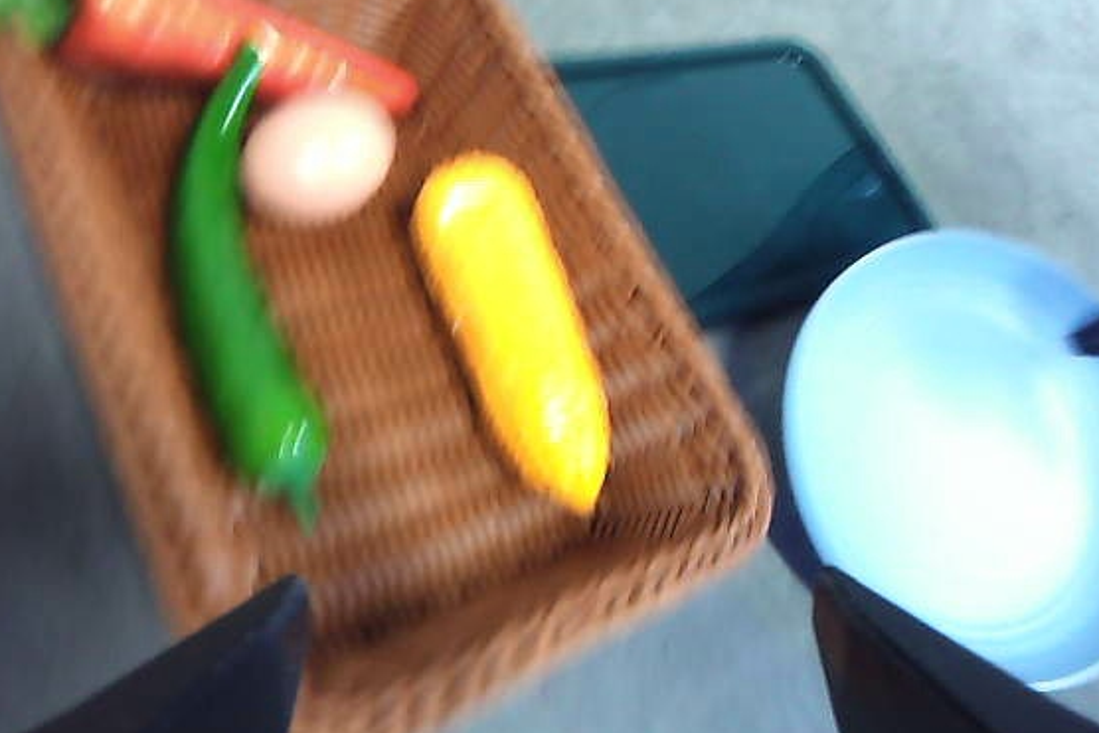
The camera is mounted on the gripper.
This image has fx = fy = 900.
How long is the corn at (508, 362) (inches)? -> approximately 5.6 inches
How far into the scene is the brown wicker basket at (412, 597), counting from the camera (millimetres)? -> approximately 303 millimetres
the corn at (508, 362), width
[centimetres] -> approximately 4.8 centimetres
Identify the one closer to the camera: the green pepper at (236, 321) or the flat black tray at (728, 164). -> the green pepper
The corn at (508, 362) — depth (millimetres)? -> approximately 317 millimetres
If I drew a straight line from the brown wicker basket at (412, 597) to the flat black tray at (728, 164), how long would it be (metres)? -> approximately 0.303 metres
